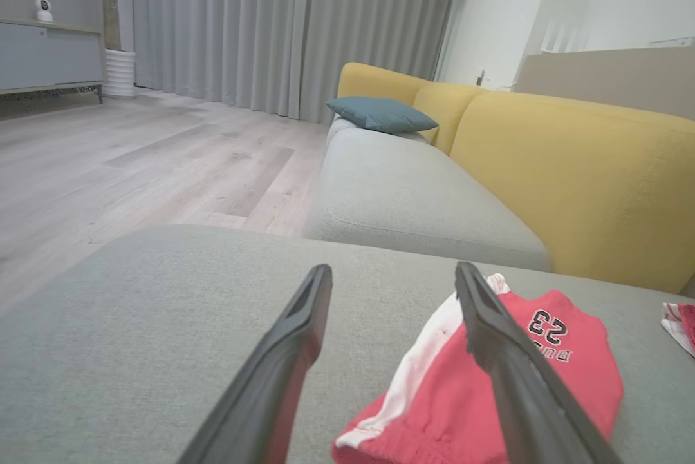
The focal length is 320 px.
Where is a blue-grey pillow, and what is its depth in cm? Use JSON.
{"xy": [381, 115], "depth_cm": 161.3}
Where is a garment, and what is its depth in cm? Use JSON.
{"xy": [430, 424], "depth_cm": 16.2}
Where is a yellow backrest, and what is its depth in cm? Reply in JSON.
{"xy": [621, 179], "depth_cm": 63.2}
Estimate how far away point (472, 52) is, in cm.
239.6
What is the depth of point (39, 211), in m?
0.952
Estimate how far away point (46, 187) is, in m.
1.083
